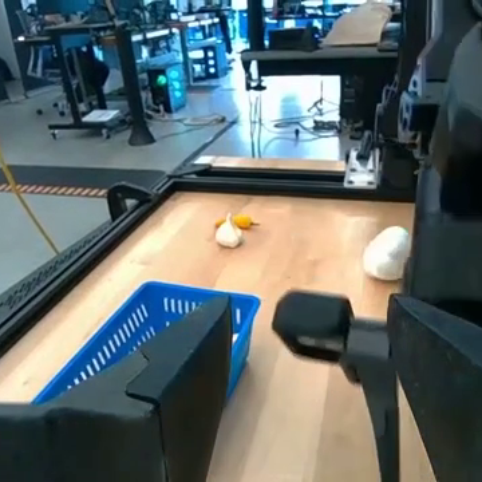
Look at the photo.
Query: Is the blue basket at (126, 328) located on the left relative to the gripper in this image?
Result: Yes
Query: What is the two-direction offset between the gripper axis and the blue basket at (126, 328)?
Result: Left by 13.4cm and down by 13.5cm
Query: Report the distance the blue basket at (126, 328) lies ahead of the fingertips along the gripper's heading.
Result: 22.3cm
